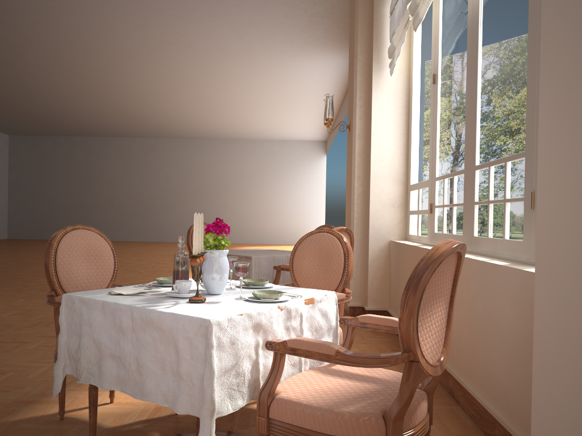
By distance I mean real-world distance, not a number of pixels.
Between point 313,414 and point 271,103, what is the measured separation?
40.2 feet

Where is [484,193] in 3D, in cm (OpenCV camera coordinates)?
(108, -17, 282)

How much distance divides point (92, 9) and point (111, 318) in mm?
7007

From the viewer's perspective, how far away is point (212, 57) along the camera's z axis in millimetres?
9478

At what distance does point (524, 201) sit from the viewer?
230cm

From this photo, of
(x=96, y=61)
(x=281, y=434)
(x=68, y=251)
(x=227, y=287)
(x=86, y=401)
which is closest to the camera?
(x=281, y=434)

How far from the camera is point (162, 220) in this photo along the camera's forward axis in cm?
1939

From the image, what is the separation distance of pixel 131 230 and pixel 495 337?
18550 mm

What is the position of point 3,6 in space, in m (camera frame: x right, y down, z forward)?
(-4.19, -3.17, 7.34)

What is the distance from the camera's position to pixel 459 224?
3243mm

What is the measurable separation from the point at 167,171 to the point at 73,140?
384cm

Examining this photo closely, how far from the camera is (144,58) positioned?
9.63 metres

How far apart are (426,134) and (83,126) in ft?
51.6

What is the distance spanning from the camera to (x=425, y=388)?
167 centimetres

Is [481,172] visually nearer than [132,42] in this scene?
Yes

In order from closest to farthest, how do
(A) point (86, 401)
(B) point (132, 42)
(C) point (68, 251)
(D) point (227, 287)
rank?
(D) point (227, 287) < (C) point (68, 251) < (A) point (86, 401) < (B) point (132, 42)

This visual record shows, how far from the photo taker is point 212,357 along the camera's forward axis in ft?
4.92

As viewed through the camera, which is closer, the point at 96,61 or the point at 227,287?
the point at 227,287

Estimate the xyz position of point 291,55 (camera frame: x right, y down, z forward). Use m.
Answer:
(0.01, -3.11, 9.32)

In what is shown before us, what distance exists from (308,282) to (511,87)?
1437 mm

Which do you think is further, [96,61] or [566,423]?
[96,61]

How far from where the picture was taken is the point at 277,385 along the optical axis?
62.4 inches

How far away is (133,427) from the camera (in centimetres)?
233
